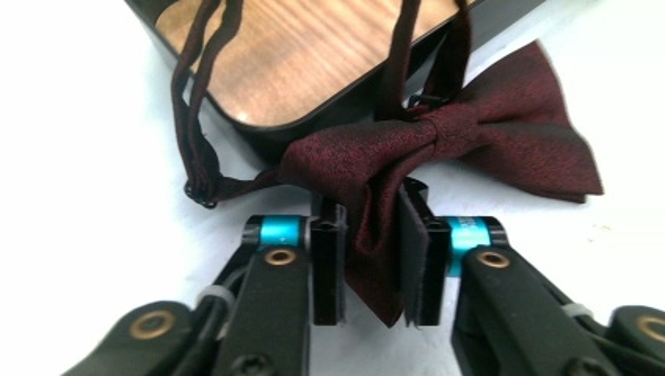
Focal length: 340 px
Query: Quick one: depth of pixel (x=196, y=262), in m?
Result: About 0.110 metres from the camera.
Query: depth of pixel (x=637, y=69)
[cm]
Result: Roughly 14.2 centimetres.
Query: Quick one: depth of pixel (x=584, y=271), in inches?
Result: Somewhere near 4.3 inches.
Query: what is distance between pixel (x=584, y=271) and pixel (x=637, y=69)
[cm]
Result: Straight line: 9.6 centimetres.
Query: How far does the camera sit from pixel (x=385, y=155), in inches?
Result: Looks like 3.3 inches.
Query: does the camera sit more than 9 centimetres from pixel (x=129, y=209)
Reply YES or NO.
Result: YES
